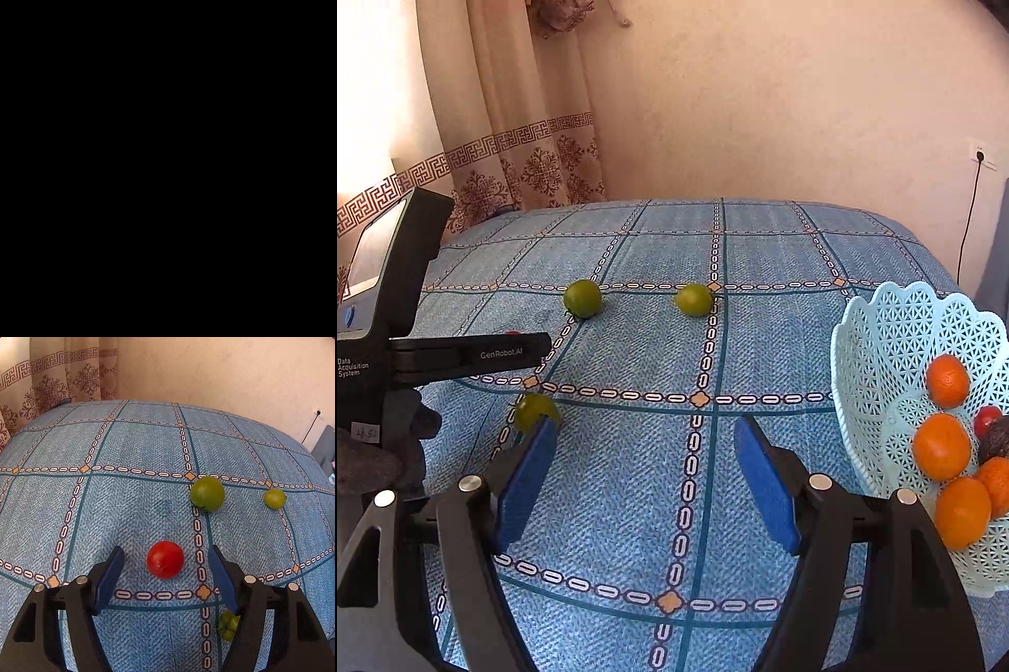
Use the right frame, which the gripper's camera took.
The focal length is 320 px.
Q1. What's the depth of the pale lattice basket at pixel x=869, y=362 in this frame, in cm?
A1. The camera is 18.2 cm from the pale lattice basket at pixel x=869, y=362.

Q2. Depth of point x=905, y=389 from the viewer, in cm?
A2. Estimated at 18.4 cm.

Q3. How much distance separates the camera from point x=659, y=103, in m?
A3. Its depth is about 0.883 m.

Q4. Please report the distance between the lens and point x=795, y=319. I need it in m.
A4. That's 0.254 m.

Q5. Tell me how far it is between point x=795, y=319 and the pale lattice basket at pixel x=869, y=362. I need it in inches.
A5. approx 3.3 in

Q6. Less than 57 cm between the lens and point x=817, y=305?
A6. yes

